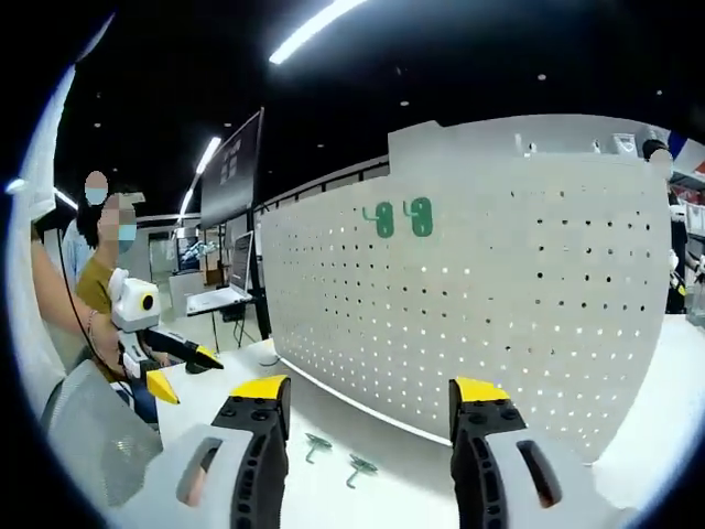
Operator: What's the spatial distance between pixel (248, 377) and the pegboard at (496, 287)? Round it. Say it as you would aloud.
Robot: fifty-two centimetres
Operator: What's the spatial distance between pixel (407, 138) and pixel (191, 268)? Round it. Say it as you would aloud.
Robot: four hundred sixty-four centimetres
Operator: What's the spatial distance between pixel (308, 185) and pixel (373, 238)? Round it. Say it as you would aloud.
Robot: four hundred eighty centimetres
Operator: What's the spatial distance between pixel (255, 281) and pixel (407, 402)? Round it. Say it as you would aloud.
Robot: eighty centimetres
